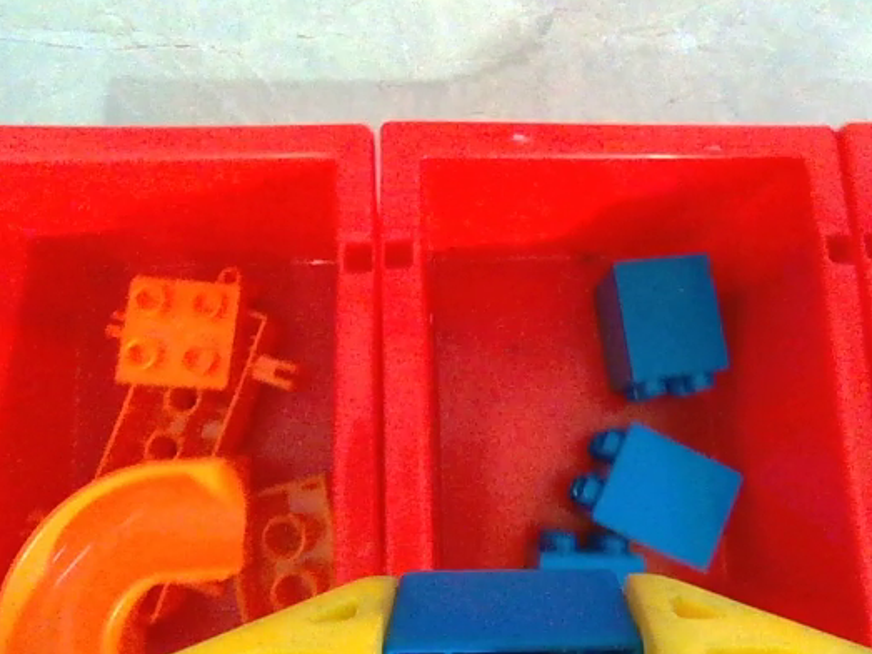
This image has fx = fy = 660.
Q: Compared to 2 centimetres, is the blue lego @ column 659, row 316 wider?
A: Yep
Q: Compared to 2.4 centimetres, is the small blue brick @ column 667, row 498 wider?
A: Yep
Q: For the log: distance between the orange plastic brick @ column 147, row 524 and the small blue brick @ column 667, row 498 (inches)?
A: 5.8 inches
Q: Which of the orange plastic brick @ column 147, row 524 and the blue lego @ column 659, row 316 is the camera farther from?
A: The blue lego
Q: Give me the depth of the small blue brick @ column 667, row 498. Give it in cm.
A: 19.7 centimetres
